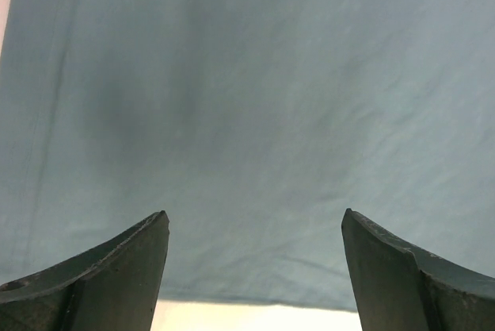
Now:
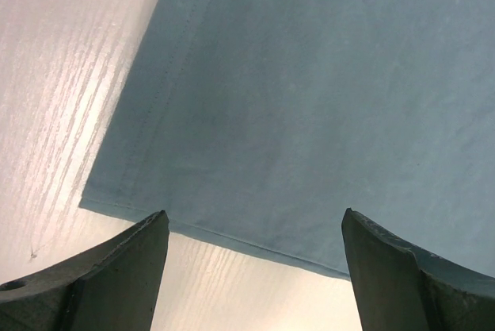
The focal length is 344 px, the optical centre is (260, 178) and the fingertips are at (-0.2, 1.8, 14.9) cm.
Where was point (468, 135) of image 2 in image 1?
[392, 144]
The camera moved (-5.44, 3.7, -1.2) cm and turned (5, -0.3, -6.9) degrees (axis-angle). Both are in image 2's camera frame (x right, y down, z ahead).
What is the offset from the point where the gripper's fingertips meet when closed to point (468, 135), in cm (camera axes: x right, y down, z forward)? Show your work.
In image 1: (392, 144)
Lens distortion: small
Without the rotation = (392, 144) rotated by (-5, 0.3, 6.9) degrees = (395, 190)
Disparity in x = 395 − 468 = -73 px
Pixels from centre = 395 − 260 = 135 px
Depth = (focal length × move right − pixels from centre × move ahead) / disparity = (344 × (-5.44) − 135 × (-1.2)) / (-73) = (-1871.36 − (-162)) / (-73) = -1709.36 / (-73) = 23.4 cm
Right of the camera ≈ 14.3 cm
Down from the camera ≈ -3.0 cm
Offset = (right, down, depth) − fingertips = (14.3, -3.0, 23.4) − (-0.2, 1.8, 14.9) = (14.5, -4.8, 8.5) cm
Would the fingertips close on that exact spot? no
